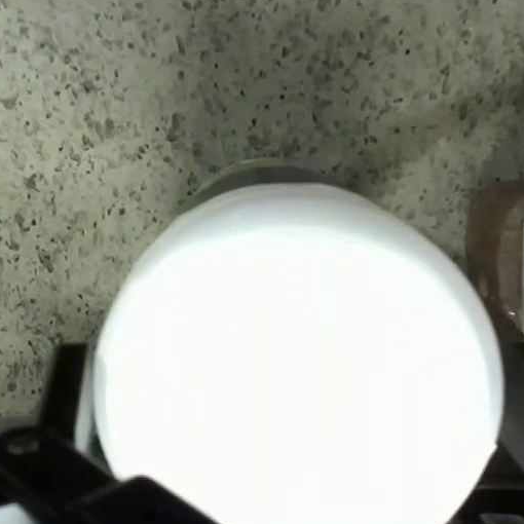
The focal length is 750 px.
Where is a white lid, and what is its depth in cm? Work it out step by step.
Pixel: (299, 367)
Edges: (126, 281), (488, 459)
Apparent size = √((488 - 126)² + (459 - 281)²) = 403 px
Real size ≈ 8.3 cm
Depth = focal length · real size / apparent size = 750 · 8.3 / 403 = 15.4 cm
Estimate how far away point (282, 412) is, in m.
0.159
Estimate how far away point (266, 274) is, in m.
0.154
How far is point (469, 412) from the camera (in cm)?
15.4
